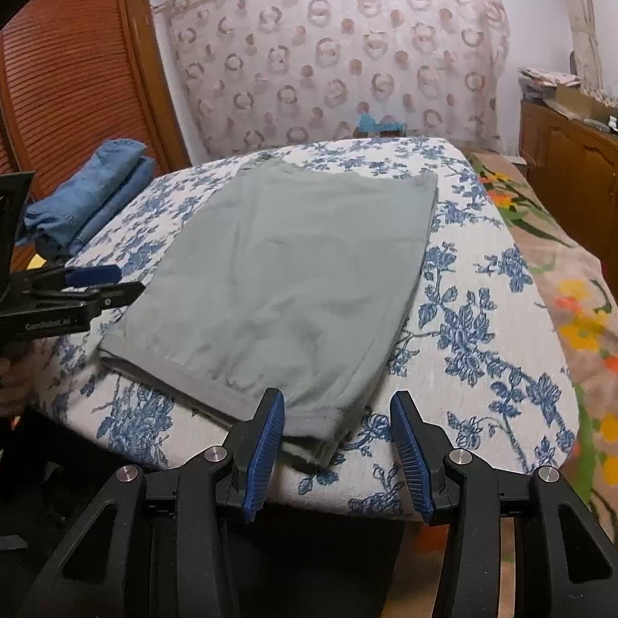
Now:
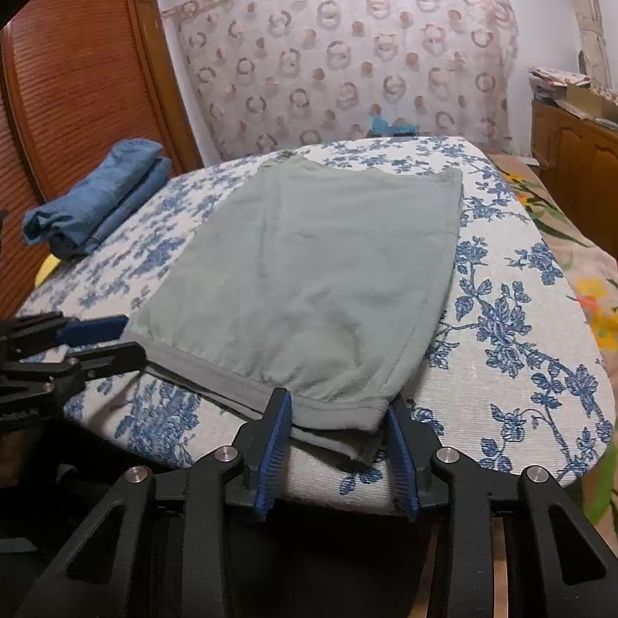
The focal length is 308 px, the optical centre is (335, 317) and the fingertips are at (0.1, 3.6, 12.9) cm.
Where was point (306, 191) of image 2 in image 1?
[281, 196]
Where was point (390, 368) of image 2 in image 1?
[347, 378]
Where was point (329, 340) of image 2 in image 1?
[291, 349]
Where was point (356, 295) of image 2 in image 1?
[321, 303]
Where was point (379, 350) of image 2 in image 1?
[338, 360]
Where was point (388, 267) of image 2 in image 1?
[356, 275]
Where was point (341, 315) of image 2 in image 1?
[305, 323]
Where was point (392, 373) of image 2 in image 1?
[348, 383]
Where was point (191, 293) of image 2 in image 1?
[167, 298]
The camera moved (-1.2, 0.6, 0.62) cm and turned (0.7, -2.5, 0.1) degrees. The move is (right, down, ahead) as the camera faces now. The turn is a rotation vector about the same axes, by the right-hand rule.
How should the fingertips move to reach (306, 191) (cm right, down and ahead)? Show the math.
In image 1: (281, 196)
Lens distortion: too large to triangulate
Depth: about 27.6 cm
Right of the camera: about -2.8 cm
Down from the camera: about -12.0 cm
Offset = (right, down, depth) - fingertips = (-2.8, -12.0, 27.6) - (0.1, 3.6, 12.9) = (-2.9, -15.6, 14.7) cm
Between the fingers? no
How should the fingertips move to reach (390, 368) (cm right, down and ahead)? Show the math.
In image 1: (347, 378)
Lens distortion: small
With the camera's turn undone = (347, 378) rotated by (-0.7, 2.5, -0.1) degrees = (361, 382)
Disparity in x = 361 - 390 = -29 px
Pixels from centre = 361 - 335 = 26 px
Depth = (focal length * move right - pixels from centre * move ahead) / disparity = (308 * (-1.2) - 26 * 0.62) / (-29) = (-369.6 - 16.12) / (-29) = -385.72 / (-29) = 13.3 cm
Right of the camera = (x - centre x) * depth / focal length = (390 - 335) * 13.3 / 308 = 2.4 cm
Down from the camera = (y - centre y) * depth / focal length = (368 - 317) * 13.3 / 308 = 2.2 cm
Offset = (right, down, depth) - fingertips = (2.4, 2.2, 13.3) - (0.1, 3.6, 12.9) = (2.3, -1.4, 0.4) cm
Between the fingers? maybe
